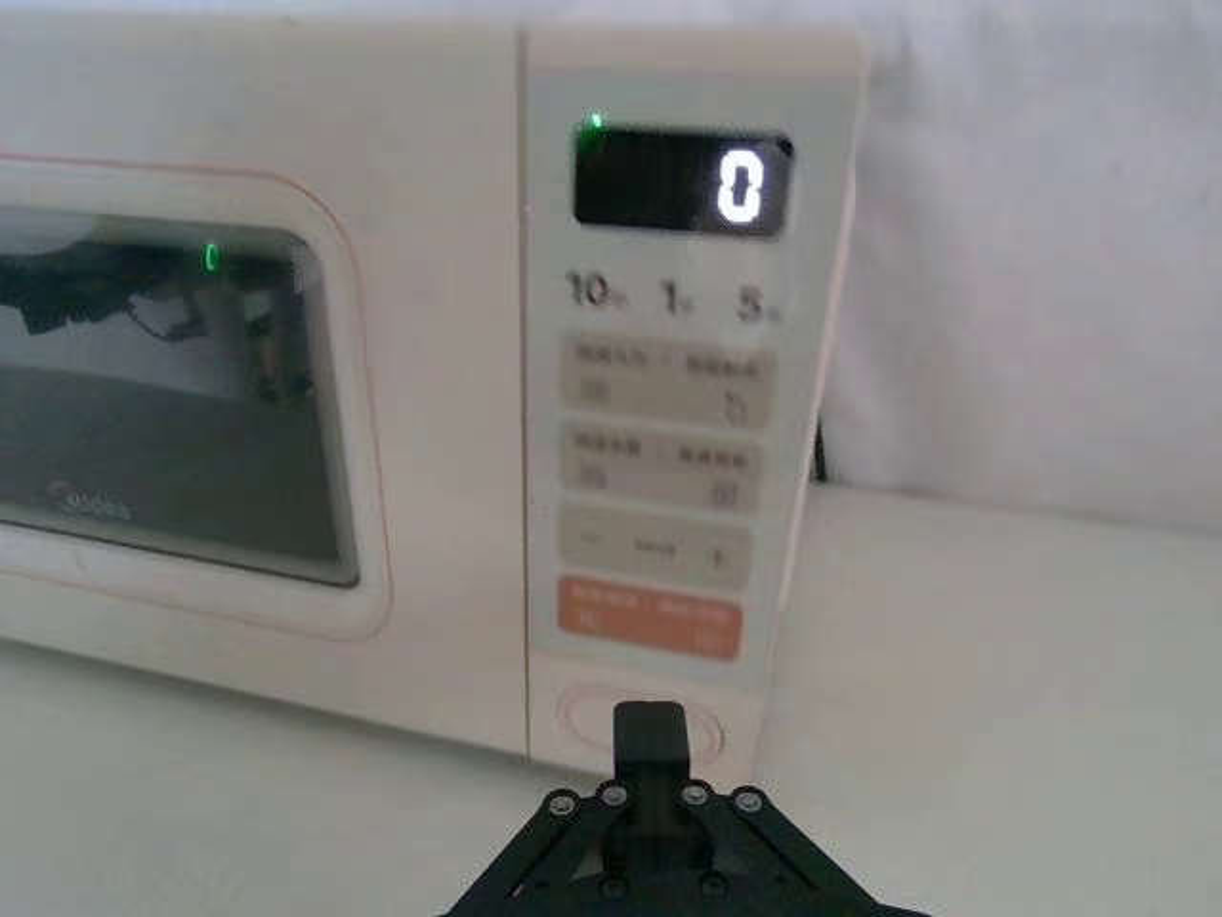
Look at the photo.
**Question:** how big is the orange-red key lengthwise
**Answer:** About 0.059 metres.

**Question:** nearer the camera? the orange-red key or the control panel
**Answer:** The control panel.

